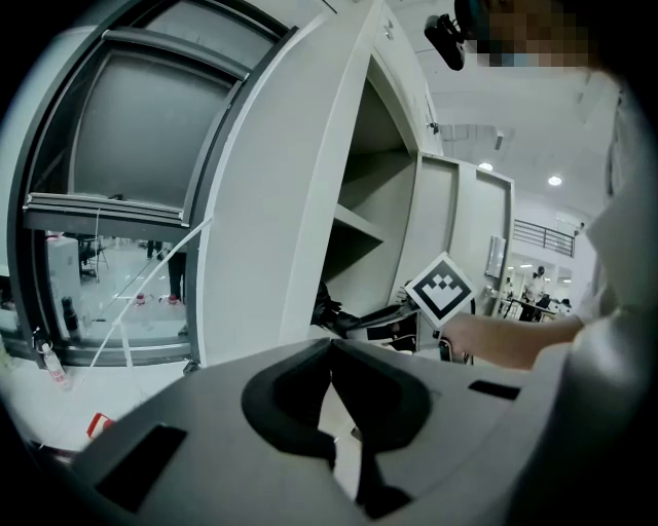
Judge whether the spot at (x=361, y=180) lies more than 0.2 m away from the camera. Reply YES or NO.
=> YES.
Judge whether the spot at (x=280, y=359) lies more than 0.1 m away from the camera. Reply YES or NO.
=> NO.
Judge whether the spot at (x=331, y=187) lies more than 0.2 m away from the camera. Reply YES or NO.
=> NO.
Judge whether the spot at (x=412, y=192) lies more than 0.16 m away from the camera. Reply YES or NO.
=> YES.
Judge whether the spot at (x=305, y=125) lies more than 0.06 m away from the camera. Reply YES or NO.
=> YES.
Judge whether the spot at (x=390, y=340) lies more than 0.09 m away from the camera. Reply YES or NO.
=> YES.
